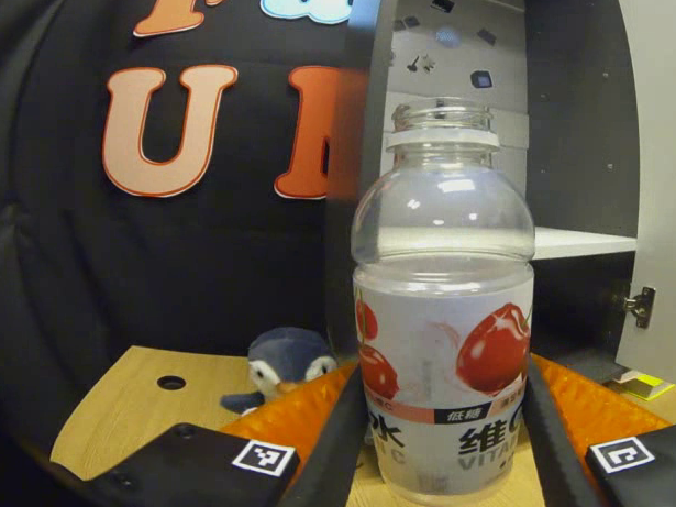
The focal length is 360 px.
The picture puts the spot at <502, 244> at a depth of 9 centimetres.
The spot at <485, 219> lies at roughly 9 centimetres from the camera.
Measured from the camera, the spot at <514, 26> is 53 centimetres away.
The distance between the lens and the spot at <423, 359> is 10 centimetres.
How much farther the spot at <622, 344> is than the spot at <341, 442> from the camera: 24 centimetres.
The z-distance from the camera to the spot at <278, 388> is 35 centimetres.
